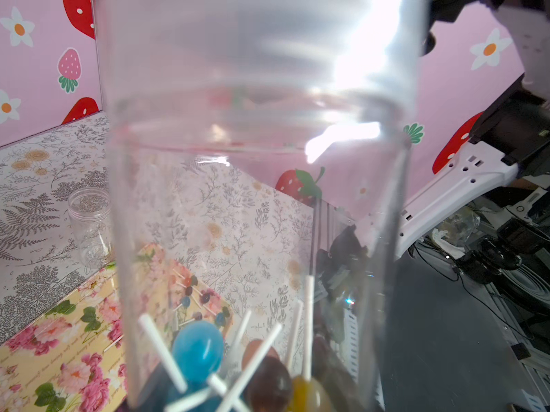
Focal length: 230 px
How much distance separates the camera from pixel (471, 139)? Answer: It's roughly 0.362 m from the lens.
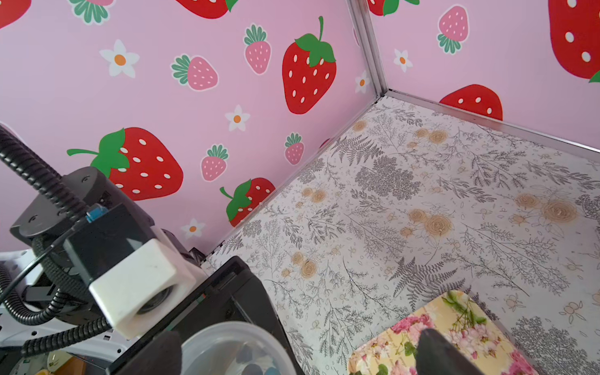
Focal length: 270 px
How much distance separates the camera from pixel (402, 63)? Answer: It's roughly 0.738 m from the lens.
